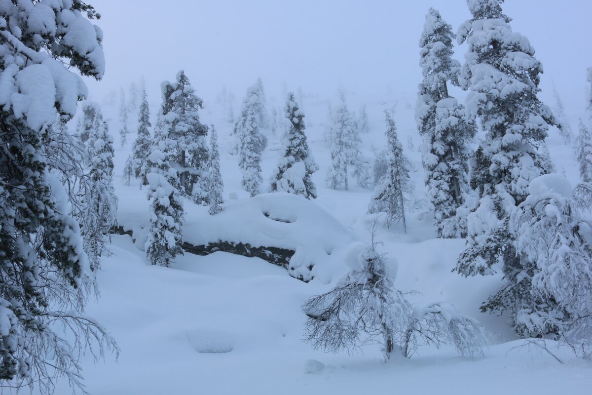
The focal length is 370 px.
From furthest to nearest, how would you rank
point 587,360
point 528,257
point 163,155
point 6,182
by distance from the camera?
point 163,155
point 528,257
point 587,360
point 6,182

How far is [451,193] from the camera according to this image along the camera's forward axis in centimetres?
2395

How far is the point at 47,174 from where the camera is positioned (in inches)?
227

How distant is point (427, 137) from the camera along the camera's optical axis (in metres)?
23.6

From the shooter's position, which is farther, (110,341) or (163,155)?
(163,155)

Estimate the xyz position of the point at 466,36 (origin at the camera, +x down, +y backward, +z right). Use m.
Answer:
(-6.79, -15.77, 7.23)

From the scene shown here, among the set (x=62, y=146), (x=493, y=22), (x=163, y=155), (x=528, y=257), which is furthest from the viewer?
(x=163, y=155)

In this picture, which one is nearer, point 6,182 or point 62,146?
point 6,182

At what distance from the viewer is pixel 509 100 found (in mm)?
14359

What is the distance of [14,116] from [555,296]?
1104 cm

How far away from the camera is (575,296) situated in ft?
27.4

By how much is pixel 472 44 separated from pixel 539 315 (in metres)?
10.7

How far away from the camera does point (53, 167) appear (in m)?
6.16

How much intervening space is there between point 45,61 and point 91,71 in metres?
0.98

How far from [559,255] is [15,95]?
10.5 metres

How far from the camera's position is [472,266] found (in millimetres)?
14148

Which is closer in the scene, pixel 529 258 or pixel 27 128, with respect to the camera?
pixel 27 128

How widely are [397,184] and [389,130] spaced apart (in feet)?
16.2

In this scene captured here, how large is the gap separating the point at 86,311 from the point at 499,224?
15138 millimetres

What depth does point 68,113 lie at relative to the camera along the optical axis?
5094 millimetres

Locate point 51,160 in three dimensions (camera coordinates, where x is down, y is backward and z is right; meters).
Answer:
(-0.61, -6.11, -4.01)

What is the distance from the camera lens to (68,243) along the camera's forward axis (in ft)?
18.3

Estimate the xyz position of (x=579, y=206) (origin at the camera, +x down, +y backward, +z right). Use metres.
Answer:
(0.22, -9.12, 6.94)
